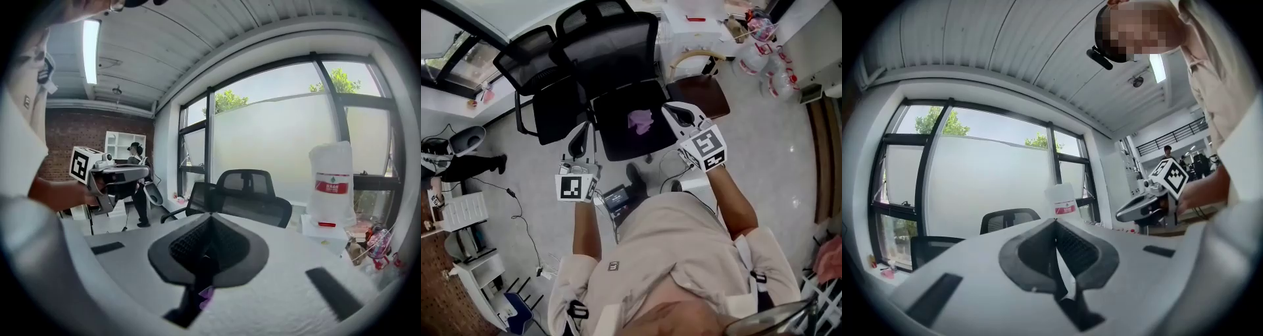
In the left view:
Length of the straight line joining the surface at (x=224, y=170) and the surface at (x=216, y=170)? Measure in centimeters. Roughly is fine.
17 centimeters
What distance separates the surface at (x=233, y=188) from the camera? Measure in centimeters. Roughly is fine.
64 centimeters
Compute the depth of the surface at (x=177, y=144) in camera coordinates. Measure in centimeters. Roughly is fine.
220 centimeters
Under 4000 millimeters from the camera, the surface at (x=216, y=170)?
Yes
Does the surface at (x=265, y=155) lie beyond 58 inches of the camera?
No
